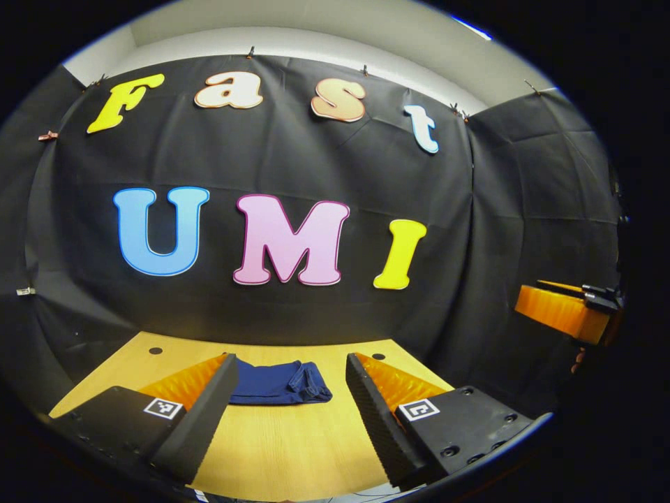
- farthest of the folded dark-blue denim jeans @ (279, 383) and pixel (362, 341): Pixel (362, 341)
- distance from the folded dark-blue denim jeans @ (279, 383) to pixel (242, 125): 94.3 cm
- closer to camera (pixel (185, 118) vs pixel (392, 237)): Pixel (185, 118)
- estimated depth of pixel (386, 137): 81.0 cm
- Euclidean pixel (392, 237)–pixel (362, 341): 51.0 cm
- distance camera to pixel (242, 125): 60.1 cm
